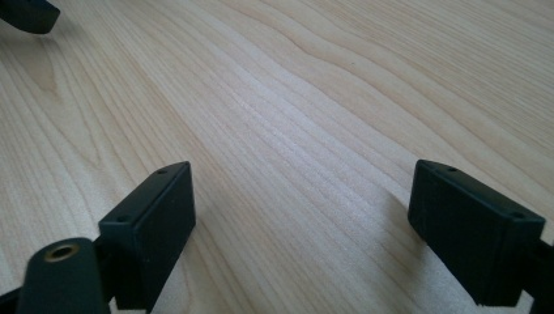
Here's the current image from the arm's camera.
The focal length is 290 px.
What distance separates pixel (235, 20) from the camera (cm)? 15.6 centimetres
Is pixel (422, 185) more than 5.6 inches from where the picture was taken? no
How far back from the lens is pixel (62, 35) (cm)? 15.0 centimetres
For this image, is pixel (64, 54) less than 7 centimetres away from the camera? no
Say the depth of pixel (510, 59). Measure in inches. 5.6 inches
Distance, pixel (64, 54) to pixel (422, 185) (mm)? 173 millimetres
